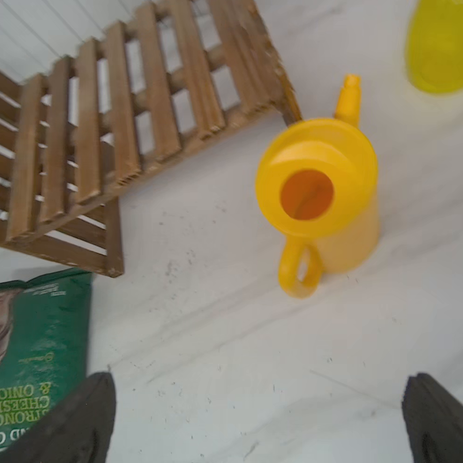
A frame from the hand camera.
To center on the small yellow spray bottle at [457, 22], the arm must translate right.
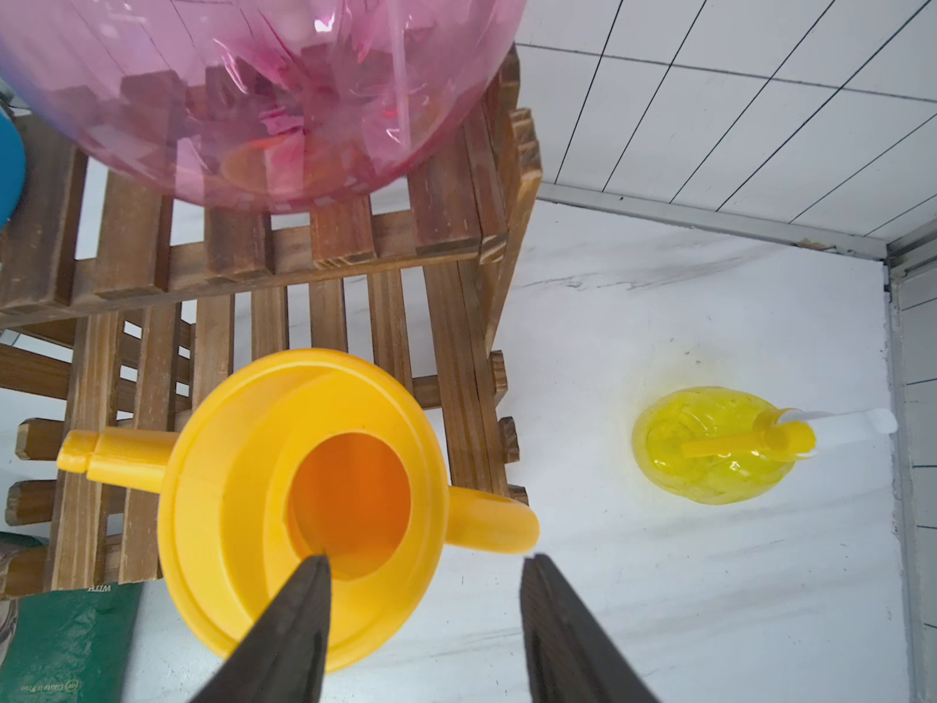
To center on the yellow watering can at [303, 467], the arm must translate left.
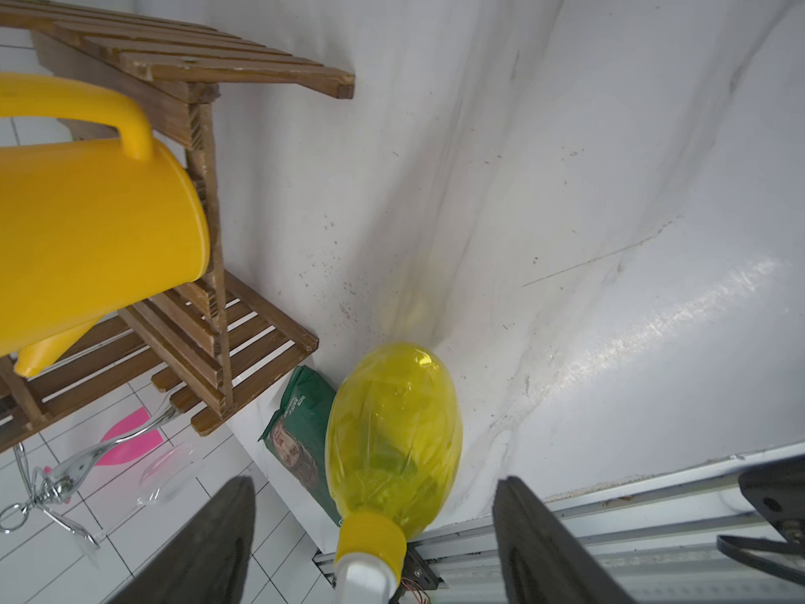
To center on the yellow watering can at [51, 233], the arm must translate left.
